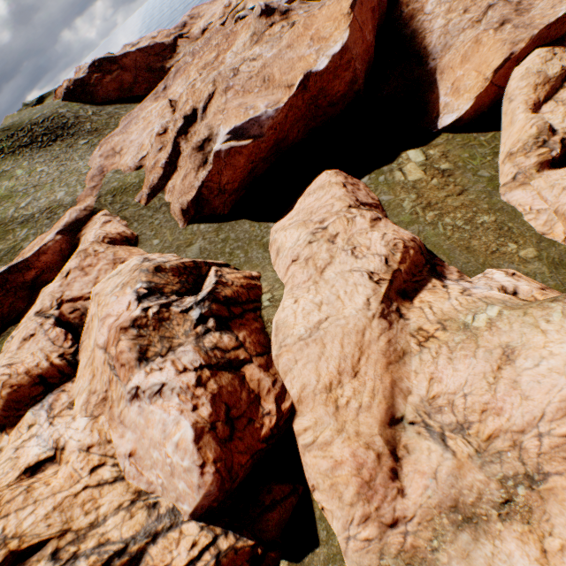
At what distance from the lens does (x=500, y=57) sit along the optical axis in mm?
24203

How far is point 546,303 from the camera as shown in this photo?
12445 mm

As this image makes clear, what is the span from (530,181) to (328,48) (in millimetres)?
21488

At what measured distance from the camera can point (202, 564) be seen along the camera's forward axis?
36.7 feet

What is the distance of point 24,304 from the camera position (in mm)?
26016

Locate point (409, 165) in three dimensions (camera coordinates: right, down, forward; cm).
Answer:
(1169, -1080, 2608)

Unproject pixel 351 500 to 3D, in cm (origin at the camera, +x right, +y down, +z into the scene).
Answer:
(300, 951, 1239)

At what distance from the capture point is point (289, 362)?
15742mm

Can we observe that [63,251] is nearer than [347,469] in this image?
No

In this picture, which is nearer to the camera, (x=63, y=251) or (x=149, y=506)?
(x=149, y=506)

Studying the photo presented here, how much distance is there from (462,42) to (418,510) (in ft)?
128

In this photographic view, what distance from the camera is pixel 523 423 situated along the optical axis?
10695 mm

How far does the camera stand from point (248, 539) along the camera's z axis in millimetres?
12250

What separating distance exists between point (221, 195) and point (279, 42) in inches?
882

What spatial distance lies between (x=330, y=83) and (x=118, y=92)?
158 feet

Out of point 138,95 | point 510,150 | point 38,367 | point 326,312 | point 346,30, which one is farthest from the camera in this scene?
point 138,95

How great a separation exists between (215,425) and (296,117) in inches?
1110

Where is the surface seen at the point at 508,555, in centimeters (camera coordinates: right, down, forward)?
(793, 961, 997)

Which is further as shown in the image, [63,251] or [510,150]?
[63,251]

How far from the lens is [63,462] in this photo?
15.3 metres

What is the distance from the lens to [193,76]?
44125mm

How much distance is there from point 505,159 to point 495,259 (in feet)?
31.3

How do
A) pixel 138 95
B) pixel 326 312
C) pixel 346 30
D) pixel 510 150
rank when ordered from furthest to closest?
pixel 138 95, pixel 346 30, pixel 510 150, pixel 326 312
